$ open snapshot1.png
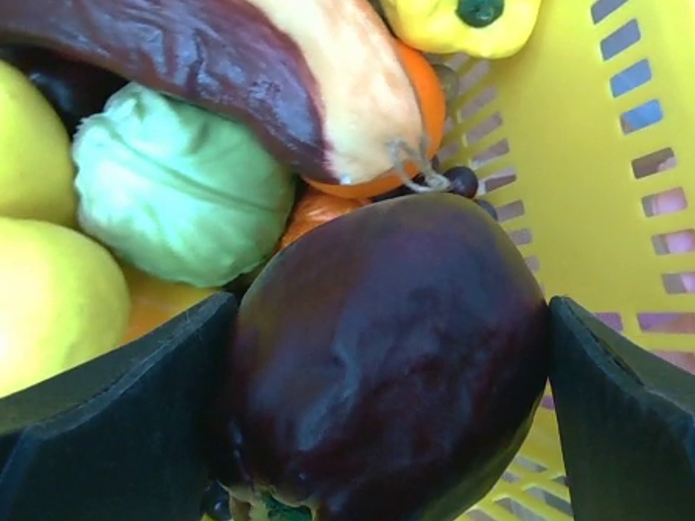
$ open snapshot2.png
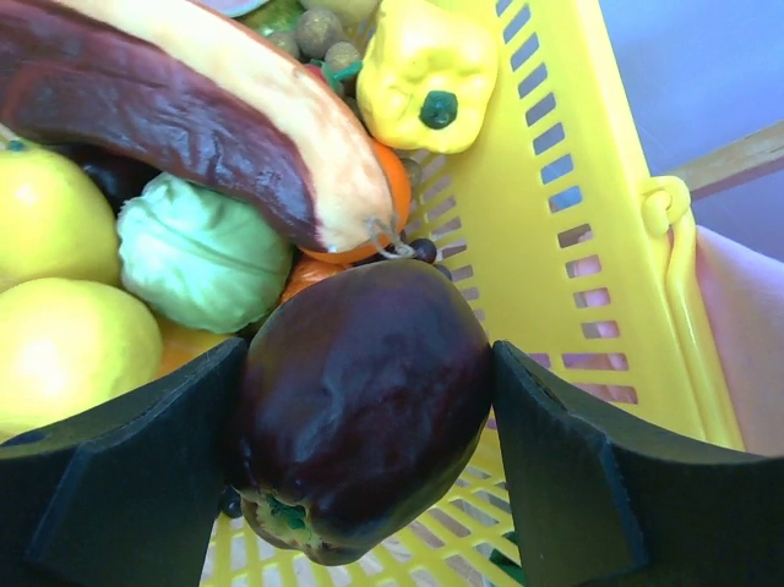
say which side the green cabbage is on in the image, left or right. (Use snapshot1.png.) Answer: Left
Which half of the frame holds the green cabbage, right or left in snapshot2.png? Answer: Left
